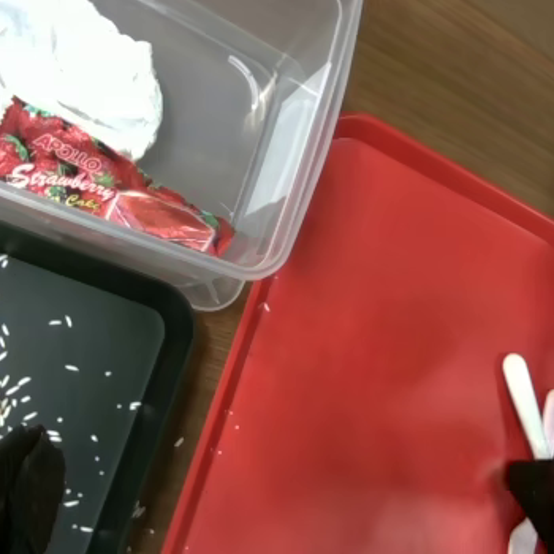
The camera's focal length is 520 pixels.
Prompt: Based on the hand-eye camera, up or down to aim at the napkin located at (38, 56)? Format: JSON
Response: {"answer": "up"}

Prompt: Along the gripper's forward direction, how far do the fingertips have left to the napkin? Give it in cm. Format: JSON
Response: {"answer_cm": 21.9}

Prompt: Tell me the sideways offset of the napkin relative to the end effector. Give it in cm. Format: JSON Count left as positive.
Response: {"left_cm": 14.1}

